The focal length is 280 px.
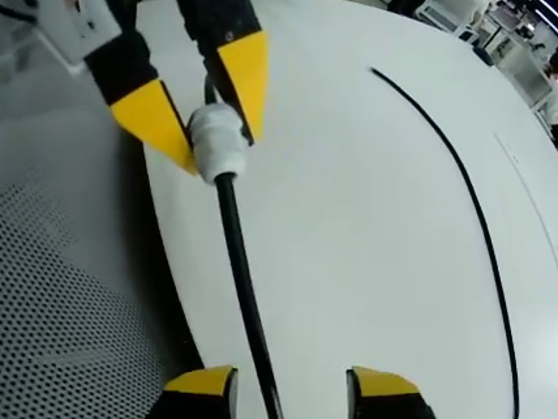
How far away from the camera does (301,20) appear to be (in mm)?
410

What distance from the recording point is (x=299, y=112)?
28.3cm

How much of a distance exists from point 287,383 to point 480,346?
0.206 m

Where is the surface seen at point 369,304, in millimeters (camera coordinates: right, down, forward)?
(72, 74, 201)

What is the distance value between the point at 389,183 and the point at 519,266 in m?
0.237

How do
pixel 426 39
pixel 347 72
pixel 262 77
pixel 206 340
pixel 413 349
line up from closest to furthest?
1. pixel 262 77
2. pixel 206 340
3. pixel 413 349
4. pixel 347 72
5. pixel 426 39

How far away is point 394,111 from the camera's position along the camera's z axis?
1.078ft

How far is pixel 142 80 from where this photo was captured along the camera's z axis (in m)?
0.080

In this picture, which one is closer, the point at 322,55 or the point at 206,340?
the point at 206,340

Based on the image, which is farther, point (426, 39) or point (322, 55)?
point (426, 39)

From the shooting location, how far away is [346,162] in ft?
0.864

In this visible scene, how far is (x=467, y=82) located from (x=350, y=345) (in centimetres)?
64.3

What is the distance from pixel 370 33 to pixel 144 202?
517 millimetres

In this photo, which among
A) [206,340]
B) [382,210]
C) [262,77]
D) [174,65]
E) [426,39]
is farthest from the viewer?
[426,39]

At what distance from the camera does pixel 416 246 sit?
0.237 meters

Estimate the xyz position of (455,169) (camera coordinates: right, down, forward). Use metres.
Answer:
(0.230, -0.062, 0.310)

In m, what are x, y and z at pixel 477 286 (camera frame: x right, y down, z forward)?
(0.215, 0.076, 0.233)

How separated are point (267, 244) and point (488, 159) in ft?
1.286

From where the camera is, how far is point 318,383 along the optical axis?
16.5cm

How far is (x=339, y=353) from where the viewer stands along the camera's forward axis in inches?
7.03

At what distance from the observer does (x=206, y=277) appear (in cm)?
18.7

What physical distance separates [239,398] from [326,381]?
6.4 centimetres

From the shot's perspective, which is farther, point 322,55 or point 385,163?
point 322,55
